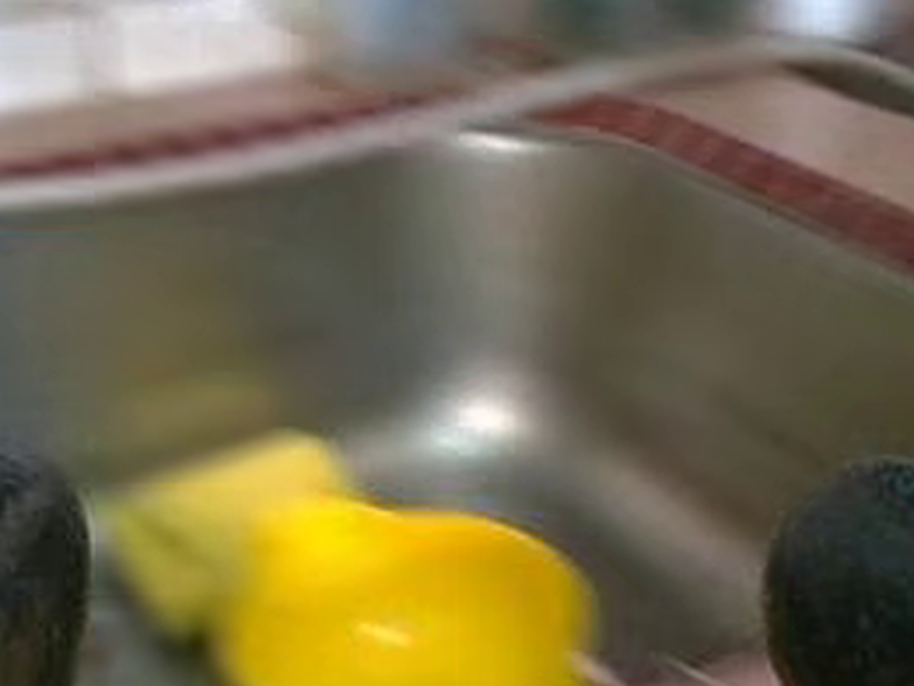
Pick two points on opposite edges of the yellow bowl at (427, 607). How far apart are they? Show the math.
True size ≈ 10.9 cm
Endpoints: (228, 679), (561, 559)
Apparent size = √((561 − 228)² + (679 − 559)²) = 354 px
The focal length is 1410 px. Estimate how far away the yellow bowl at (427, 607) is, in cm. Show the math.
Distance = focal length × true size / apparent size = 1410 × 10.9 / 354 = 43.4 cm
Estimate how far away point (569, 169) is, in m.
0.542
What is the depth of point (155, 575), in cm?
51.7
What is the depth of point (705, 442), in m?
0.519
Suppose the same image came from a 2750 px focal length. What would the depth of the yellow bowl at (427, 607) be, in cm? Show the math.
Distance = focal length × true size / apparent size = 2750 × 10.9 / 354 = 84.7 cm
